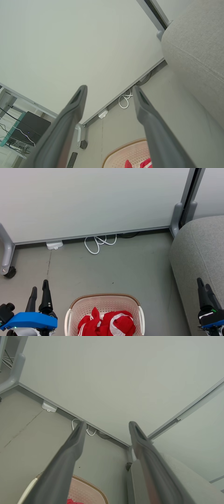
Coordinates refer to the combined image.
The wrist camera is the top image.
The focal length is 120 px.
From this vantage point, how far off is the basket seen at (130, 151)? 48.6 cm
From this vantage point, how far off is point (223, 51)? 19.3 cm
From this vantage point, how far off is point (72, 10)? 56.6 cm
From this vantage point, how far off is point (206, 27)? 24.6 cm
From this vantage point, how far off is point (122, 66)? 75.9 cm
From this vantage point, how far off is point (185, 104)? 54.7 cm
